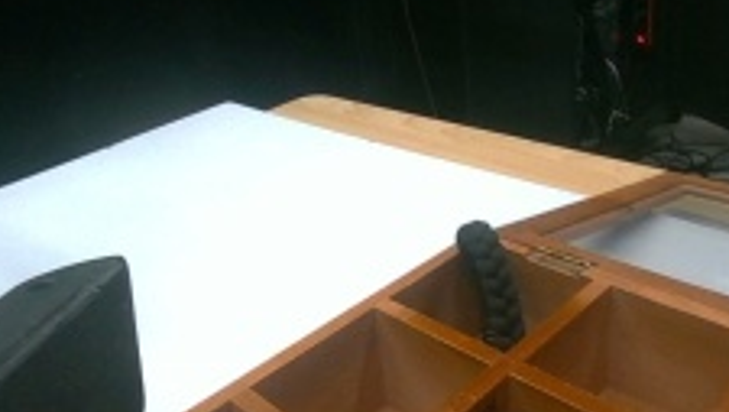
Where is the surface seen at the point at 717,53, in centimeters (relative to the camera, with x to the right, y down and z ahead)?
(93.6, -40.3, 182.5)

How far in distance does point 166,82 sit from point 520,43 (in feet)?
2.57

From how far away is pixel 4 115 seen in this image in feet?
3.41

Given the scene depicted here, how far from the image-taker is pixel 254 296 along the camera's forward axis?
14.94 inches

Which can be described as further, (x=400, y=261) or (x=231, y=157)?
(x=231, y=157)

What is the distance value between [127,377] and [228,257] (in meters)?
0.35

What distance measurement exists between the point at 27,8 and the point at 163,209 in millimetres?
708

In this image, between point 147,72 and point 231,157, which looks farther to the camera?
point 147,72

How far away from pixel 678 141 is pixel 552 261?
1995mm

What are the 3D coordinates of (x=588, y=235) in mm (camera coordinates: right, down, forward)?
(110, 14, 339)

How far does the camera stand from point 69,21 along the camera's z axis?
1.09 m

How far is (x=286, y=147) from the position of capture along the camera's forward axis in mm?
574

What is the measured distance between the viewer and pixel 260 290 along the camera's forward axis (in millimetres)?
383

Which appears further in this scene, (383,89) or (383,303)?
(383,89)

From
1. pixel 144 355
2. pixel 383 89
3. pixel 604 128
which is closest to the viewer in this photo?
pixel 144 355

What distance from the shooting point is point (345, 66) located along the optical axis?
154.4cm

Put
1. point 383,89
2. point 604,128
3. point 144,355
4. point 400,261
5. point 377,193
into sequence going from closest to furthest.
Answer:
point 144,355 < point 400,261 < point 377,193 < point 383,89 < point 604,128

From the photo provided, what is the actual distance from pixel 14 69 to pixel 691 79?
1.71 meters

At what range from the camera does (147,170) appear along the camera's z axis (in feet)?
1.86

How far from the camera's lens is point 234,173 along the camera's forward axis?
540 mm

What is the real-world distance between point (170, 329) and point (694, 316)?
247mm

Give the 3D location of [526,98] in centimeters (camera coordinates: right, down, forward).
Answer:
(37.9, -24.8, 163.3)

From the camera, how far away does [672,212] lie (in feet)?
1.27
